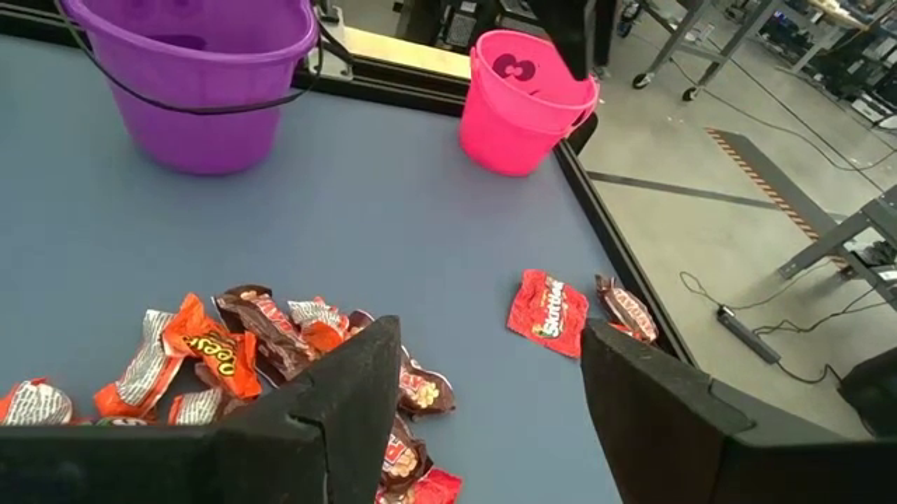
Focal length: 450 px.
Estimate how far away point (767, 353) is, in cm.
185.3
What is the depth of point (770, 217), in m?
2.755
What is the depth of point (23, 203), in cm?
31.8
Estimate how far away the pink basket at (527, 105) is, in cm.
48.9
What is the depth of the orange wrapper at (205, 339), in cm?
26.4
